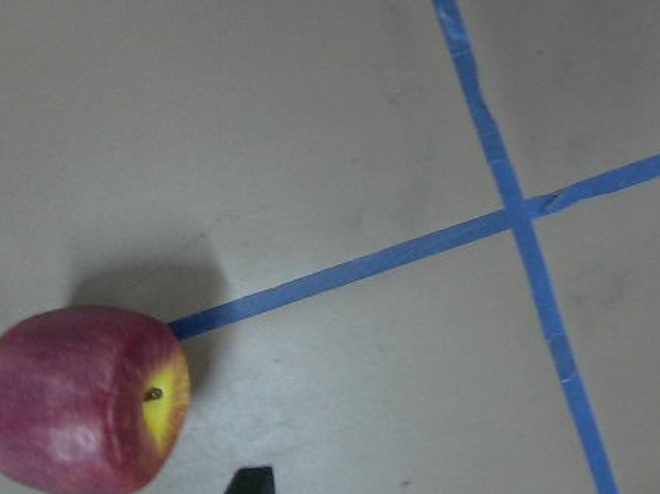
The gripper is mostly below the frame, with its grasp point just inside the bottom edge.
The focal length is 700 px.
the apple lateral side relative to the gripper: left
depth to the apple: 26.1 cm
